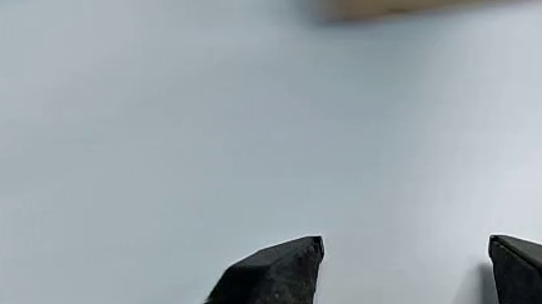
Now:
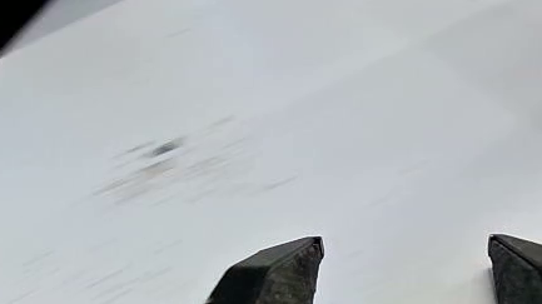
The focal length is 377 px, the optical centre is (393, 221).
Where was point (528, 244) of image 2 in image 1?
on the gripper
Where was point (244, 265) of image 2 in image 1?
on the gripper
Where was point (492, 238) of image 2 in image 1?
on the gripper
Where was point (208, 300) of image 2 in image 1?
on the gripper
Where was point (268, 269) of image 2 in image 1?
on the gripper
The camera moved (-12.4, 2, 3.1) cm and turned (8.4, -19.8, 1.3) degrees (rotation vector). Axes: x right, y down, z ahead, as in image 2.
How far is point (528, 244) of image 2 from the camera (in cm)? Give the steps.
Same point in image 1: it moves with the camera, so can't triangulate
Depth by eye ~ 9.0 cm
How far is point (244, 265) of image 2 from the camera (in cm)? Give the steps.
Same point in image 1: it moves with the camera, so can't triangulate
Depth by eye ~ 7.6 cm
